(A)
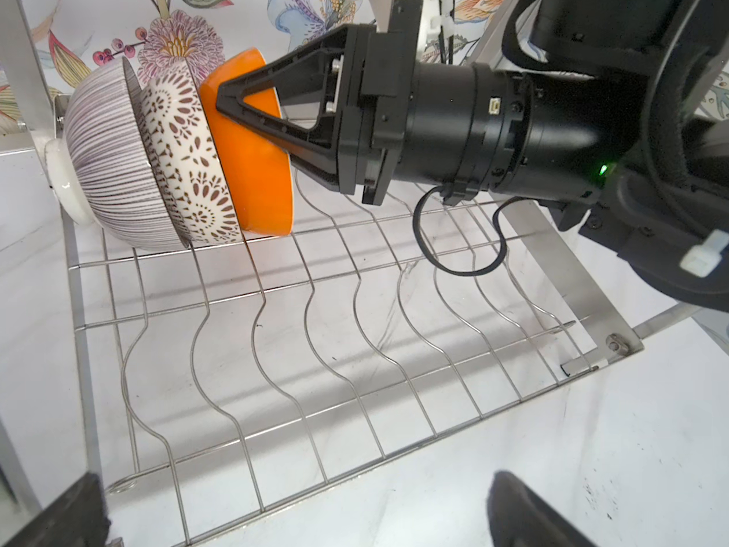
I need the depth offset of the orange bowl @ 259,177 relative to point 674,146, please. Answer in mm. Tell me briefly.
That's about 50 mm.

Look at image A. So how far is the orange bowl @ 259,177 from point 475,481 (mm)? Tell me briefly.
They're about 246 mm apart.

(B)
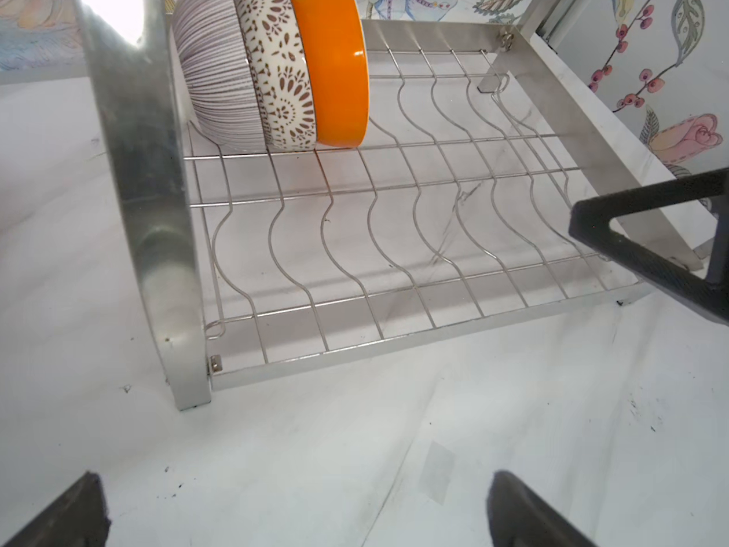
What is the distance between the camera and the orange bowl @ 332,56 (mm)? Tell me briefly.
The camera is 248 mm from the orange bowl @ 332,56.

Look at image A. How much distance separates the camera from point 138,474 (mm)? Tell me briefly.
Roughly 211 mm from the viewpoint.

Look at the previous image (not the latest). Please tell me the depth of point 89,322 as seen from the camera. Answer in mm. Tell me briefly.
Roughly 242 mm from the viewpoint.

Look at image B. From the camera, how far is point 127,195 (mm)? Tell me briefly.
It's roughly 101 mm from the lens.

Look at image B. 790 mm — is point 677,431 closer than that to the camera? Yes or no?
yes

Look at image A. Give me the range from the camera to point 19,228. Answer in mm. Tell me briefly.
Roughly 254 mm from the viewpoint.

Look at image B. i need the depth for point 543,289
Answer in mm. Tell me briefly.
About 374 mm.

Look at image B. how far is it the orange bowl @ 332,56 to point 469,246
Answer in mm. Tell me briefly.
Looks like 196 mm.

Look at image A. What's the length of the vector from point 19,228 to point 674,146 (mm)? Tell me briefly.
Close to 384 mm.

